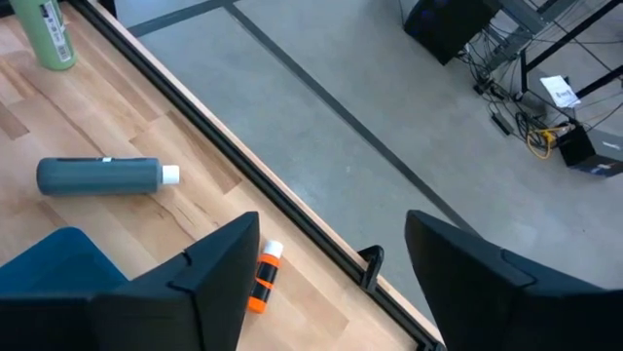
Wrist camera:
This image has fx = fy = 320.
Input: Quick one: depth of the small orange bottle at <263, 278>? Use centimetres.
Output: 44.1
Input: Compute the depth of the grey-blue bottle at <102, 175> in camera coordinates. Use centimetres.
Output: 40.9
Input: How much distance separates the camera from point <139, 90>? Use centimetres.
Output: 53.2
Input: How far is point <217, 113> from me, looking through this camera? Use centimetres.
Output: 157.4
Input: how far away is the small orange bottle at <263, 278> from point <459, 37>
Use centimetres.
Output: 253.8
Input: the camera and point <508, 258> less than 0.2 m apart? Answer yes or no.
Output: Yes.
